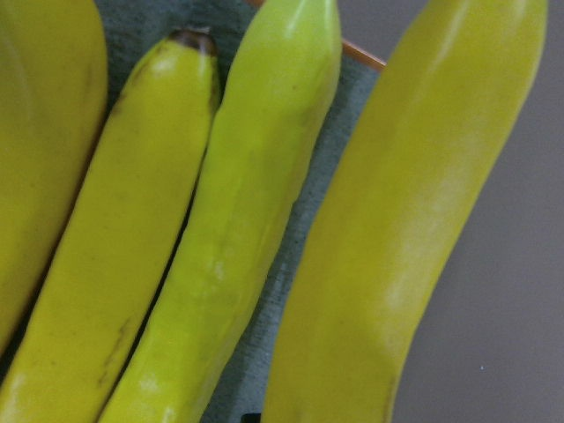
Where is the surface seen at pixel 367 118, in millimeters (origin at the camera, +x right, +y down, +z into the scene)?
(23, -26, 111)

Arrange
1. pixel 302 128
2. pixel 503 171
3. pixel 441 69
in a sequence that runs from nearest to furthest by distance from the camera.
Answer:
pixel 441 69
pixel 302 128
pixel 503 171

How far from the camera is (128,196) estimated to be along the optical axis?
13.6cm

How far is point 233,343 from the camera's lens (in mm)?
159

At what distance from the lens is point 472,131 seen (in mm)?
101

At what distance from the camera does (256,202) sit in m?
0.140

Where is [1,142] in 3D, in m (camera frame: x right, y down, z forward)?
(-0.077, -0.020, 0.112)

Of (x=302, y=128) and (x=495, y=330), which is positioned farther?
(x=495, y=330)

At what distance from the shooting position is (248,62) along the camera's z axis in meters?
0.125

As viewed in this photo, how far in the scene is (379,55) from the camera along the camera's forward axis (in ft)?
0.722

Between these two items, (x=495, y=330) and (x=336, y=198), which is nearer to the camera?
(x=336, y=198)

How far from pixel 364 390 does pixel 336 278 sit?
0.099 feet

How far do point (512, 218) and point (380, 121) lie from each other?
0.215 m

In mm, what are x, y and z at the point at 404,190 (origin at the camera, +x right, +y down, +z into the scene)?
(31, -6, 105)

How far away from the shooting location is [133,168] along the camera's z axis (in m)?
0.133

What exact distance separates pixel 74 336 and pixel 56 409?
0.083 ft

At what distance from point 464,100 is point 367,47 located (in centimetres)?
13.3

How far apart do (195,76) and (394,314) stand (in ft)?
0.303

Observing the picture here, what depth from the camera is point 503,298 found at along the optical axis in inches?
11.44

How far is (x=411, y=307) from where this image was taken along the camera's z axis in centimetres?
10.7

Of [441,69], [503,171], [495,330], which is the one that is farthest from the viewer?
[495,330]

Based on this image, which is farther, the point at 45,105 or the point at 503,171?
the point at 503,171

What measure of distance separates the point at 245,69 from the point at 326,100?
0.094 feet
